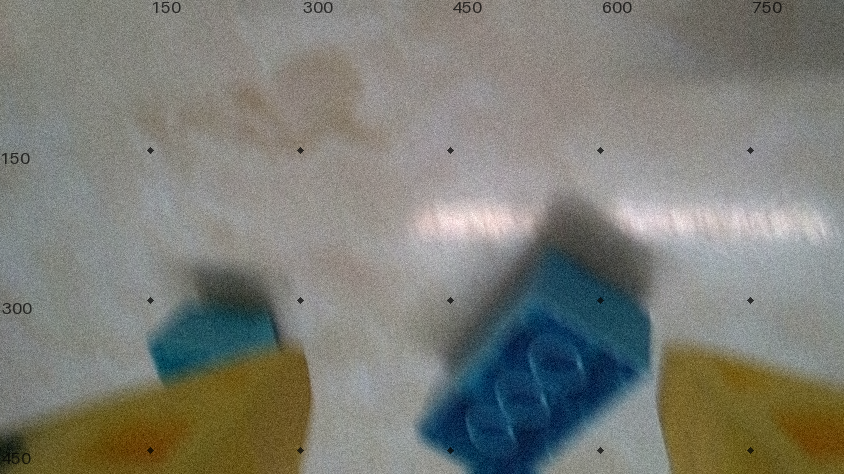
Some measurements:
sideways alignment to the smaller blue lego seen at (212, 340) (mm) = 82 to the left
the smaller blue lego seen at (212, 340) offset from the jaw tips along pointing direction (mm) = 69
